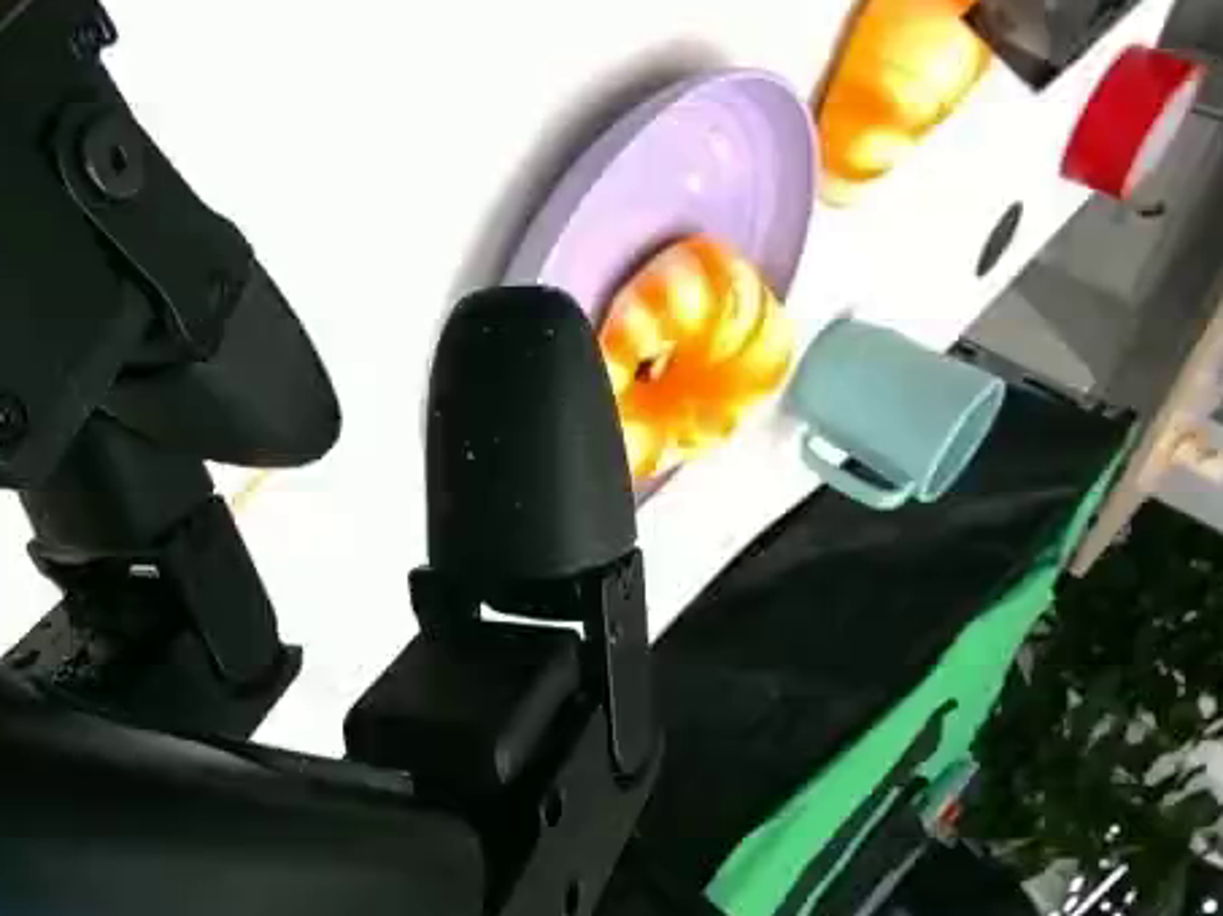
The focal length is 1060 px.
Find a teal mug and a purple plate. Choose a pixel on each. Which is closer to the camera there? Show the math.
Teal mug: at (878, 401), depth ≈ 57.5 cm
Purple plate: at (711, 158), depth ≈ 39.9 cm
Depths: 39.9 < 57.5
Answer: purple plate
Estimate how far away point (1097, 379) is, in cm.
212.9
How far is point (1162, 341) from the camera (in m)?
2.029
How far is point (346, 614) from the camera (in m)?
0.395
